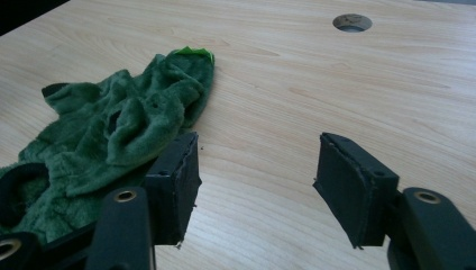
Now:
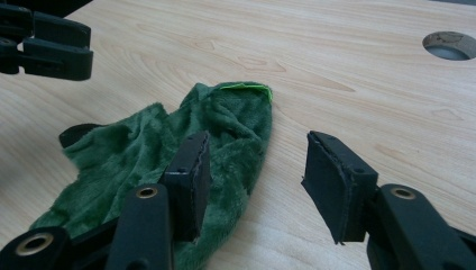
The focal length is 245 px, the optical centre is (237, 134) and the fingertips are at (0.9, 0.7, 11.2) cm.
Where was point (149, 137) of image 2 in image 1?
[117, 89]
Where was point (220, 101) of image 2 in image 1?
[172, 61]
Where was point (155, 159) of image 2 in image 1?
[120, 100]
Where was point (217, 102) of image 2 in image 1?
[169, 62]
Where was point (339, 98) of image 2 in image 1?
[267, 60]
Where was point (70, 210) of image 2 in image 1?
[52, 140]
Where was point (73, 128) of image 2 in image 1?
[53, 84]
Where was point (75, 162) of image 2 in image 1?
[56, 108]
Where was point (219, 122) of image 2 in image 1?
[171, 74]
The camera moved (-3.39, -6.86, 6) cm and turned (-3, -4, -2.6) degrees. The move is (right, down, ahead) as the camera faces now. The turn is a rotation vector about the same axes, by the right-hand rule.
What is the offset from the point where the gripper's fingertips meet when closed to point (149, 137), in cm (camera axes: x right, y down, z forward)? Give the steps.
Same point in image 1: (117, 89)
Lens distortion: small
Corrected for the turn = (117, 89) rotated by (3, 4, 2.6) degrees = (139, 72)
Disparity in y = 72 - 137 = -65 px
Pixels from centre = 72 - 134 = -62 px
Depth = (focal length · move down - pixels from centre · move ahead) / disparity = (245 · (-6.86) - (-62) · 6) / (-65) = (-1680.7 - (-372)) / (-65) = -1308.7 / (-65) = 20.1 cm
Right of the camera = (x - centre x) · depth / focal length = (149 - 237) · 20.1 / 245 = -7.2 cm
Down from the camera = (y - centre y) · depth / focal length = (137 - 134) · 20.1 / 245 = 0.2 cm
From the fingertips = (right, down, depth) - fingertips = (-7.2, 0.2, 20.1) - (0.9, 0.7, 11.2) = (-8.1, -0.5, 8.9) cm
Between the fingers? no
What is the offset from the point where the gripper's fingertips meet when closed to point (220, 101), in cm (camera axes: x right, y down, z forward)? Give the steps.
Same point in image 1: (172, 61)
Lens distortion: small
Corrected for the turn = (172, 61) rotated by (3, 4, 2.6) degrees = (193, 46)
Disparity in y = 46 - 101 = -55 px
Pixels from centre = 46 - 134 = -88 px
Depth = (focal length · move down - pixels from centre · move ahead) / disparity = (245 · (-6.86) - (-88) · 6) / (-55) = (-1680.7 - (-528)) / (-55) = -1152.7 / (-55) = 21.0 cm
Right of the camera = (x - centre x) · depth / focal length = (220 - 237) · 21.0 / 245 = -1.5 cm
Down from the camera = (y - centre y) · depth / focal length = (101 - 134) · 21.0 / 245 = -2.8 cm
From the fingertips = (right, down, depth) - fingertips = (-1.5, -2.8, 21.0) - (0.9, 0.7, 11.2) = (-2.4, -3.5, 9.8) cm
Between the fingers? no
